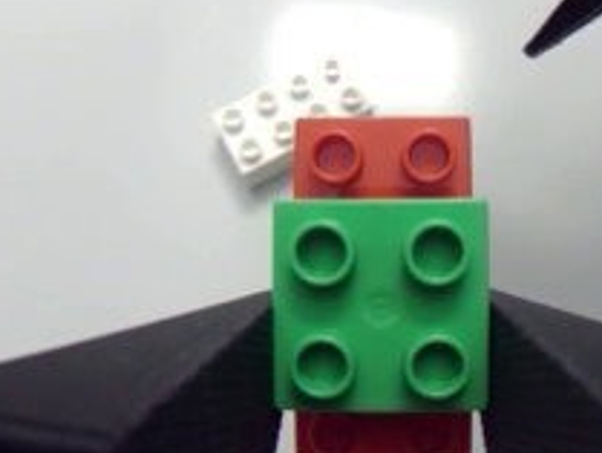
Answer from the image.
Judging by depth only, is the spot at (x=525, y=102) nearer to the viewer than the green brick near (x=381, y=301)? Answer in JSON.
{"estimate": false}
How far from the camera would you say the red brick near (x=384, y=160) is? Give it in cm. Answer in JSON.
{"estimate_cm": 11.7}
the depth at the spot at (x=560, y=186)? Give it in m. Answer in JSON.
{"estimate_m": 0.277}
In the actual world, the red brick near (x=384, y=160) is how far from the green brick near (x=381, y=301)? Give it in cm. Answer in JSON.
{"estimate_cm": 3.0}
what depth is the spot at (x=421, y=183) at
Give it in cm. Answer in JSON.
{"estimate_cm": 11.3}
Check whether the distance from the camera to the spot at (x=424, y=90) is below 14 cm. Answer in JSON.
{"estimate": false}
